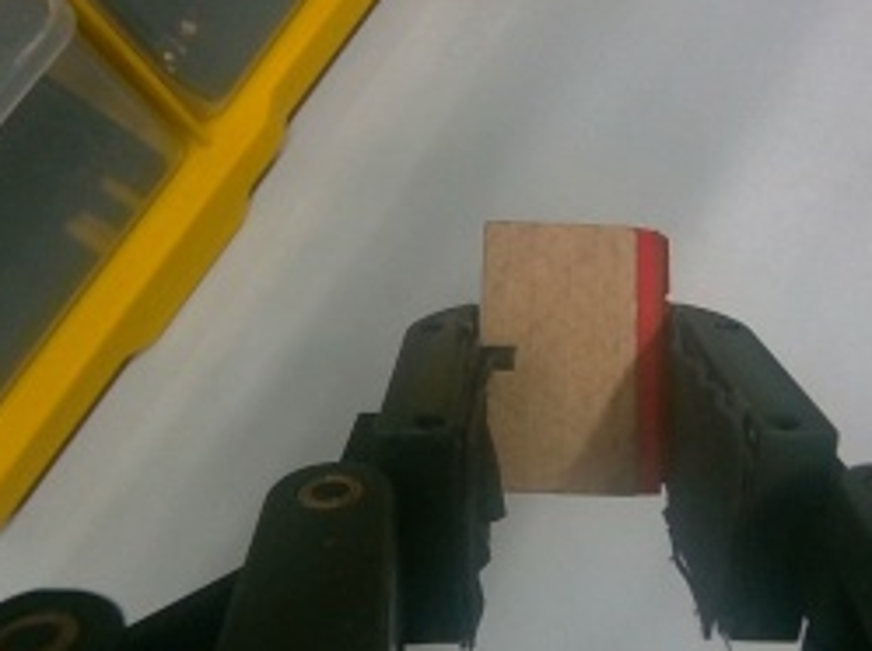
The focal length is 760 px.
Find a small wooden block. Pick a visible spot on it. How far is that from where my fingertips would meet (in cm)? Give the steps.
Where the fingertips would meet: pixel (565, 397), depth: about 11.4 cm
Small wooden block: pixel (576, 274), depth: about 8.9 cm
Ahead = object depth - fingertip depth = 8.9 - 11.4 = -2.5 cm
Right of the fingertips: about -0.1 cm
Down from the fingertips: about -1.6 cm
Straight-line distance = sqrt(ahead^2 + right^2 + down^2) = sqrt((-2.5)^2 + (-0.1)^2 + (-1.6)^2) = 3.0 cm
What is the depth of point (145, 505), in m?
0.227
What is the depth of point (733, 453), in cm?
6.9
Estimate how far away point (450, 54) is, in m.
0.251
